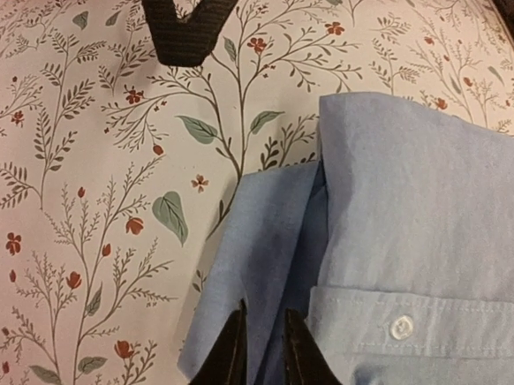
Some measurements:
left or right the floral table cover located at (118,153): left
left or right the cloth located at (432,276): right
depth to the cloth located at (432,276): 128 mm
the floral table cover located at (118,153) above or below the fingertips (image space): above
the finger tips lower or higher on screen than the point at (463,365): higher
